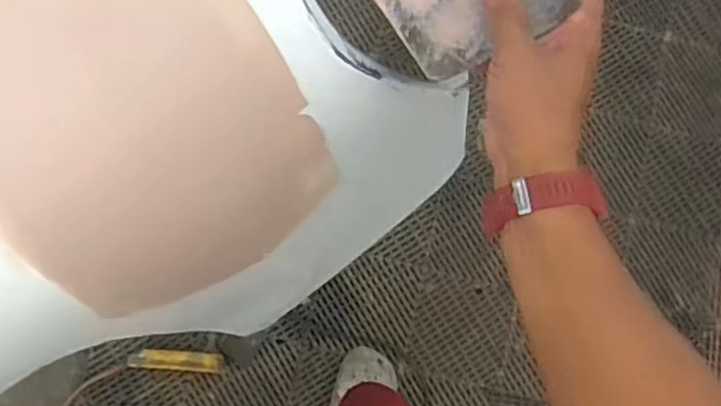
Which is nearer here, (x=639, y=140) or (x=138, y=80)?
(x=138, y=80)

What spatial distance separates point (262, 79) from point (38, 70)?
0.137 m

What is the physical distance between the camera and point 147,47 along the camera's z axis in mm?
432

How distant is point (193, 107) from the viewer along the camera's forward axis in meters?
0.454

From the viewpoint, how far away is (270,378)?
4.544 ft

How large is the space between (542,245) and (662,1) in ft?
4.136

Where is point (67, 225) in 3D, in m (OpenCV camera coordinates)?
(-0.192, 0.014, 0.450)

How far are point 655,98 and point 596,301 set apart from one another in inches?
46.89

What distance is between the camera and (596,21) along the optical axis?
0.430 meters

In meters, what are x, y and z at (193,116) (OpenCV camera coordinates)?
(-0.113, -0.059, 0.456)

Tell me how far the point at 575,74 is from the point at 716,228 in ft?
3.911

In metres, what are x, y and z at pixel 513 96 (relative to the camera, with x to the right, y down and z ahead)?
(0.096, -0.067, 0.419)

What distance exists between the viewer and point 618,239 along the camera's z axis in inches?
55.91

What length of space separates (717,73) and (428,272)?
2.524 ft

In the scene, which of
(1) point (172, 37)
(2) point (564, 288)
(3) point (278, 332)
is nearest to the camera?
(2) point (564, 288)

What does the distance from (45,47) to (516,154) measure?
29.6 cm

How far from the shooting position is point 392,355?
139.1 cm

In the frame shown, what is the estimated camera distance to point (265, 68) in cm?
45.8

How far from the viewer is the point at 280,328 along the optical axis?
1.380 meters

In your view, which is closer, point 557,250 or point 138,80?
point 557,250

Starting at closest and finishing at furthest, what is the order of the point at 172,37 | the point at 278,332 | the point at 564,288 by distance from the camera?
the point at 564,288
the point at 172,37
the point at 278,332

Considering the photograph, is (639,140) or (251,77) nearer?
(251,77)

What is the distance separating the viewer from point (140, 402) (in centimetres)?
138.1
